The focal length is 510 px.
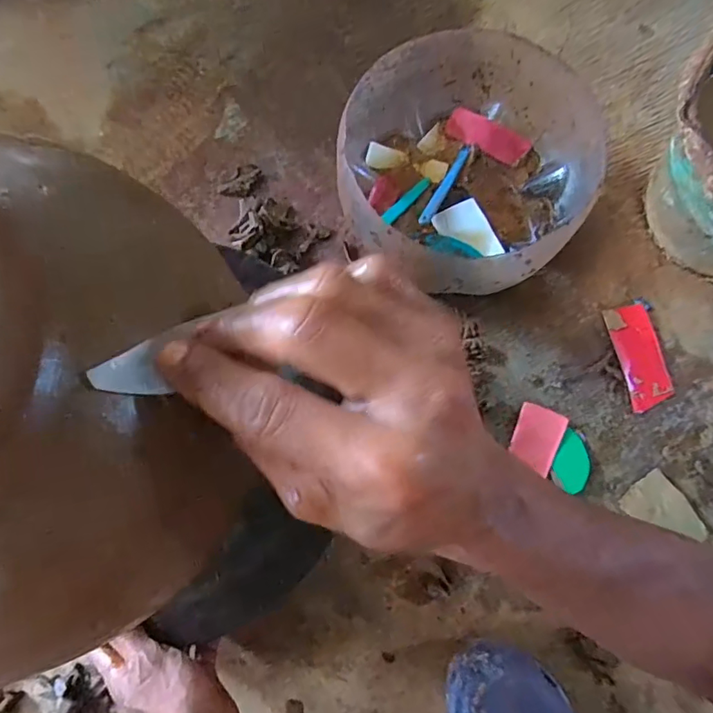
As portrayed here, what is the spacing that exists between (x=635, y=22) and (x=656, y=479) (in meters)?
0.58

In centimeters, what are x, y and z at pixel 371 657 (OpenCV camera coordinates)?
(1.4, 28.5, 48.1)

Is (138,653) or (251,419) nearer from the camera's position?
(251,419)

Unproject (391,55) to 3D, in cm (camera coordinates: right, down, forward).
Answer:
(3.5, -30.0, 50.7)

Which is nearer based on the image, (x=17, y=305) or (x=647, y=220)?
(x=17, y=305)

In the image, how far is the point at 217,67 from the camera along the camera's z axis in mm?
624

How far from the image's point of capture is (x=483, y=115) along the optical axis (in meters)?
0.59

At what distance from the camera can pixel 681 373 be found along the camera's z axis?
1.745ft

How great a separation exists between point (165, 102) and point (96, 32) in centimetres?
13.5

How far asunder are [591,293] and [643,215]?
0.386 feet

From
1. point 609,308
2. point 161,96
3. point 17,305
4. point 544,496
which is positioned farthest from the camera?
point 161,96

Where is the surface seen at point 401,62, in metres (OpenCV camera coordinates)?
(0.046, -0.296, 0.512)

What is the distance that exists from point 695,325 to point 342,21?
1.838 feet

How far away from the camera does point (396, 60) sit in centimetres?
51.0

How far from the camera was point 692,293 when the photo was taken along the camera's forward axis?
54.8 centimetres

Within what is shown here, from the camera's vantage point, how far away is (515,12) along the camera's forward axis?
2.172ft

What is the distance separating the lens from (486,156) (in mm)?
575

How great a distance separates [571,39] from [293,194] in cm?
40.6

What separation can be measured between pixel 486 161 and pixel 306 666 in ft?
1.82

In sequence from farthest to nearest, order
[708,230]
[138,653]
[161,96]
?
[161,96]
[708,230]
[138,653]

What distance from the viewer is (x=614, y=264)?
56.2 cm

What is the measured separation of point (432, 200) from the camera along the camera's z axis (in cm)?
55.7
